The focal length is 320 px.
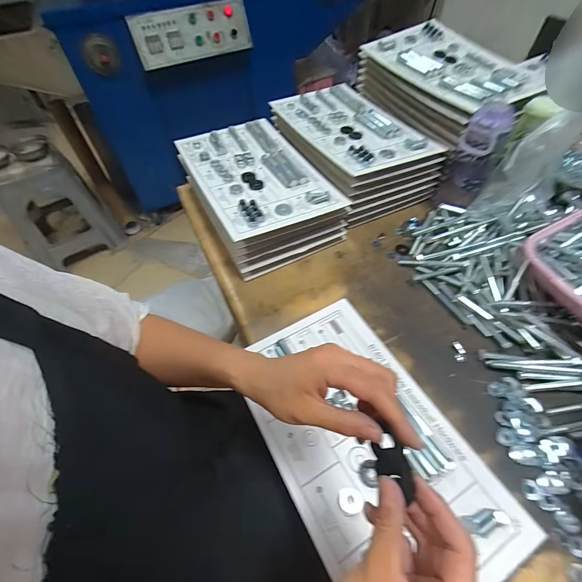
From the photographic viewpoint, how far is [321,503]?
38.0 cm

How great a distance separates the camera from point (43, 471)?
189 mm

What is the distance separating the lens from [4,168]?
1255 mm

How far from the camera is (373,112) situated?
73.0 centimetres

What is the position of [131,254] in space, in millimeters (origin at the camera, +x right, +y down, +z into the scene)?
(-822, -191, 1642)

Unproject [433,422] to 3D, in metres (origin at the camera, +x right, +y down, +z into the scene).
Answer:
(0.195, 0.179, 0.434)

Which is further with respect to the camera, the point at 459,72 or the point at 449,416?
the point at 459,72

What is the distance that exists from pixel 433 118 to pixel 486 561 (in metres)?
0.77

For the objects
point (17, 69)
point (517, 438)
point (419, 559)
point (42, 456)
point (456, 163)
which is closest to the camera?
point (42, 456)

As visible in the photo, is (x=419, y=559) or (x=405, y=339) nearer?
(x=419, y=559)

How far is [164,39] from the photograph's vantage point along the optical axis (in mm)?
1223

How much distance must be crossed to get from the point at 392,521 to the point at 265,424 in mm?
255

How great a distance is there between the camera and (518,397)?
0.45 m

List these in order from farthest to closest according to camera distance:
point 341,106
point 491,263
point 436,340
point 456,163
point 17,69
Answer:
point 17,69 → point 341,106 → point 456,163 → point 491,263 → point 436,340

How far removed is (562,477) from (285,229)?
1.639 feet

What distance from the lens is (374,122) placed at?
2.355ft

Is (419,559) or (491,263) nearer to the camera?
(419,559)

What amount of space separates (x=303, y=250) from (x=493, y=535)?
1.583ft

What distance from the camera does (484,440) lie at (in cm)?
41.9

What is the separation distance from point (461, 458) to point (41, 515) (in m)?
0.43

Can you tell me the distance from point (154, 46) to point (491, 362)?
5.027 ft

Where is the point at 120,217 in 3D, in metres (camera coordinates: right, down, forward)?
(-1.023, -0.442, 1.906)

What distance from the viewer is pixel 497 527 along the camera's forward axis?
36.0cm
